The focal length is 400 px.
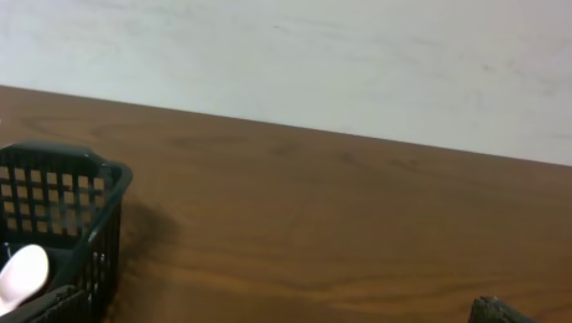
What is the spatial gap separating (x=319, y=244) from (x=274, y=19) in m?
0.302

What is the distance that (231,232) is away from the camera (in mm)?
382

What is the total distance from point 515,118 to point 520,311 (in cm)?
34.7

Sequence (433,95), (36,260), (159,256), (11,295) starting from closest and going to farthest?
(11,295) < (36,260) < (159,256) < (433,95)

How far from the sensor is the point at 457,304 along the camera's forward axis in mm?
342

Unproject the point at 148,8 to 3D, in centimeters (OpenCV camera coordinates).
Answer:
(-17.9, -19.9, 52.3)

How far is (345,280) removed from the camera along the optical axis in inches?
13.74

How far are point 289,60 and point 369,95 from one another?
125 mm

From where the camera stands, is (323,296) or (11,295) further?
(323,296)

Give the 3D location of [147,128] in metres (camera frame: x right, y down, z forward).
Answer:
(-0.189, -0.044, 0.543)

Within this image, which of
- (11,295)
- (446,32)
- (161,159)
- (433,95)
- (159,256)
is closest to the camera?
(11,295)

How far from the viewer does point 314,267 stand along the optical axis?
1.173 ft

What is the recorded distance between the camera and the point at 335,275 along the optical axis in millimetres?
353

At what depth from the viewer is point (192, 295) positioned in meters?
0.310

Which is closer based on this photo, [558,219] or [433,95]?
[558,219]

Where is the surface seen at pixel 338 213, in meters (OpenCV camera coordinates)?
(0.056, 0.056, 0.438)

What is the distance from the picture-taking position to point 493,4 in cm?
52.5

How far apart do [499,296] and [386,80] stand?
32.1 centimetres

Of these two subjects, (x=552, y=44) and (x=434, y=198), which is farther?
(x=552, y=44)

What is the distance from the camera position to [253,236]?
0.382 m

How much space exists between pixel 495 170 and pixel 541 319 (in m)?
0.287

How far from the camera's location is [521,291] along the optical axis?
0.370 m

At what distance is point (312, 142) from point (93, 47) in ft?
1.084
